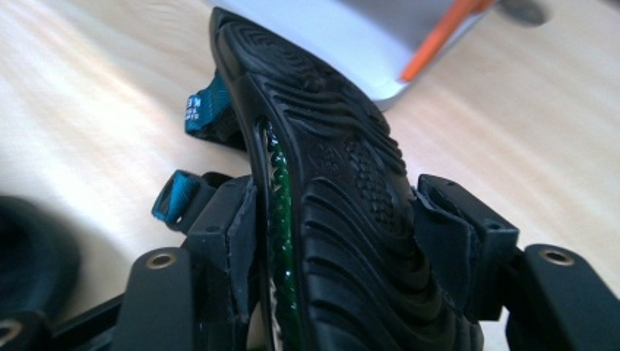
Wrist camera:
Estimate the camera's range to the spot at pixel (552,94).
9 inches

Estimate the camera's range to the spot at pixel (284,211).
4 inches

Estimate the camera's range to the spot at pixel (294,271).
3 inches

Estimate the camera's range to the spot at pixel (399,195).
4 inches

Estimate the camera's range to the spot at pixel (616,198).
8 inches

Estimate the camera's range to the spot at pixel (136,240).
6 inches

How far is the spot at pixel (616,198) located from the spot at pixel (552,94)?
3 inches

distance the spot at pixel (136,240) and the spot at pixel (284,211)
4 inches

